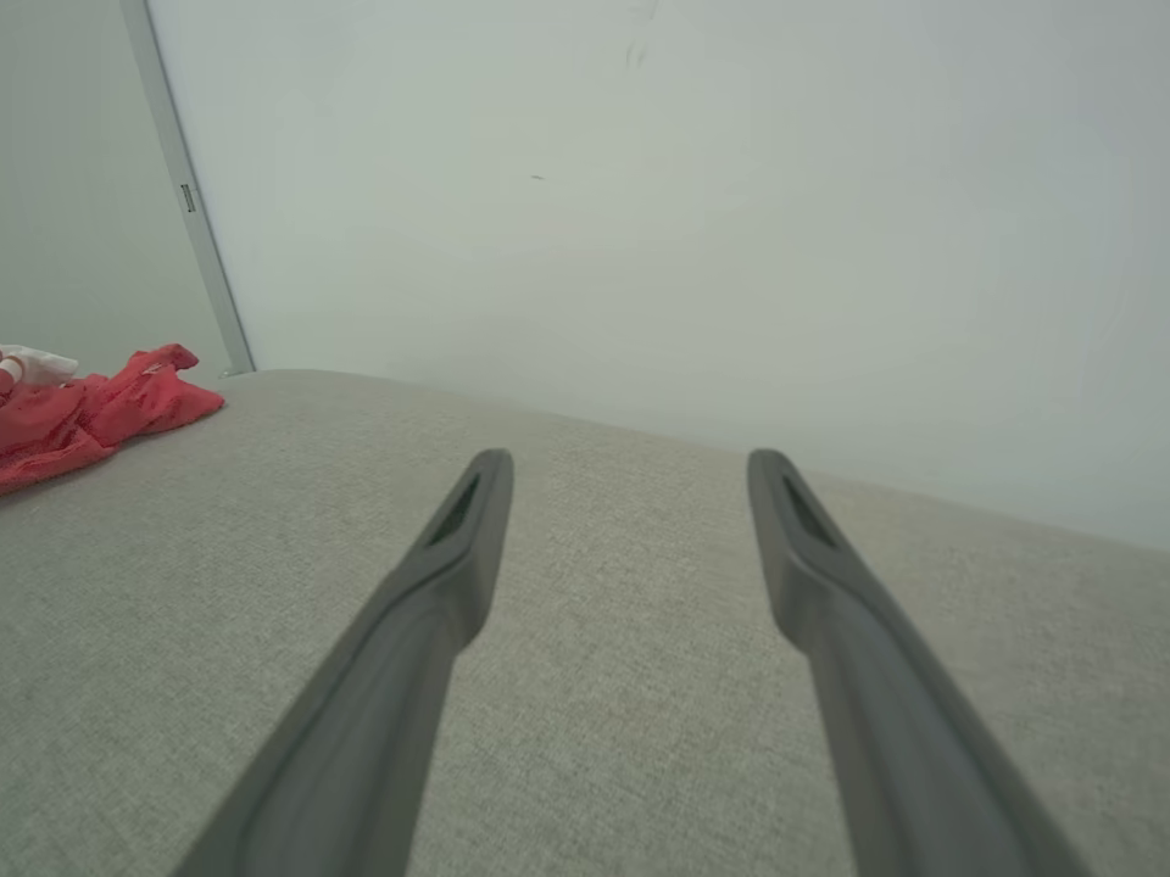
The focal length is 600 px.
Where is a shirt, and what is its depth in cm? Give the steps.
Location: (6, 426)
Edge pixels: (5, 344), (58, 475)
Apparent size = sqrt((58 - 5)^2 + (475 - 344)^2) = 141 px
Physical size ≈ 8.7 cm
Depth = focal length * physical size / apparent size = 600 * 8.7 / 141 = 37.0 cm
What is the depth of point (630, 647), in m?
0.230
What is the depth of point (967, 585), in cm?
26.2
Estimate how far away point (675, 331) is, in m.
0.556
